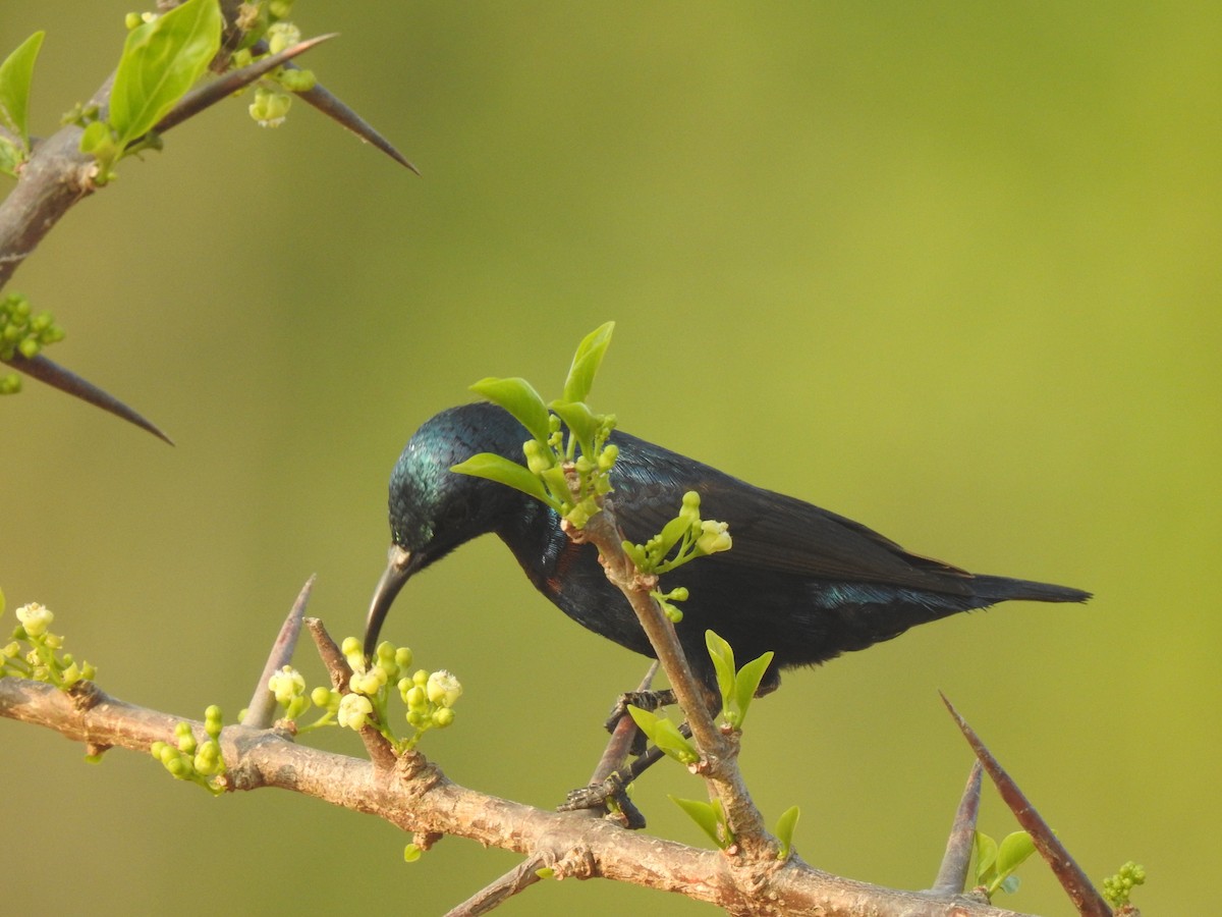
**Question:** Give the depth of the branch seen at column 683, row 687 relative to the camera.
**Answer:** around 24.6 cm

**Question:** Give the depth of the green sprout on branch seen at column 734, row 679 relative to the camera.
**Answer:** around 25.6 cm

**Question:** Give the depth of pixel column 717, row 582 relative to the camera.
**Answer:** around 37.7 cm

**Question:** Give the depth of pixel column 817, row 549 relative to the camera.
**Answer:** around 37.3 cm

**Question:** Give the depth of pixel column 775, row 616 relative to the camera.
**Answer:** around 38.3 cm

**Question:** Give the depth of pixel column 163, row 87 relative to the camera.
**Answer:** around 23.9 cm

